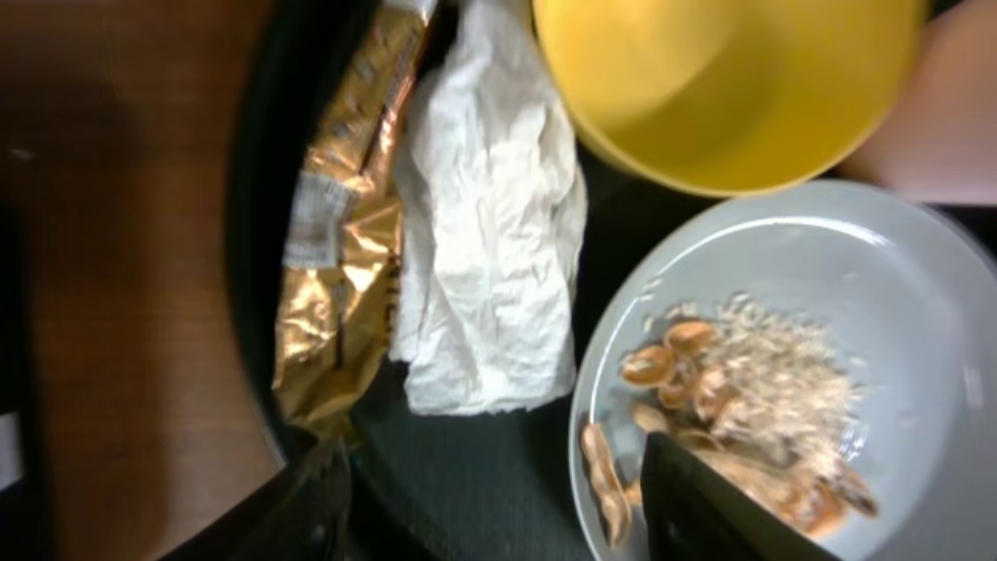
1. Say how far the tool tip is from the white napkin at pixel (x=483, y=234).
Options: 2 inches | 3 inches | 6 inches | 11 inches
3 inches
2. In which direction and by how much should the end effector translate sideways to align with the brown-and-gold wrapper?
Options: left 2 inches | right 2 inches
left 2 inches
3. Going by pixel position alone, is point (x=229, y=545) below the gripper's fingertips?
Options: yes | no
yes
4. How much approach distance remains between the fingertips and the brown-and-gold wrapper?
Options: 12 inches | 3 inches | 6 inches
3 inches
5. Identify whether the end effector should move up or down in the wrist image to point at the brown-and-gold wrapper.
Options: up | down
up
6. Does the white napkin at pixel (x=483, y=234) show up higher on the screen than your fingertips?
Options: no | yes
yes
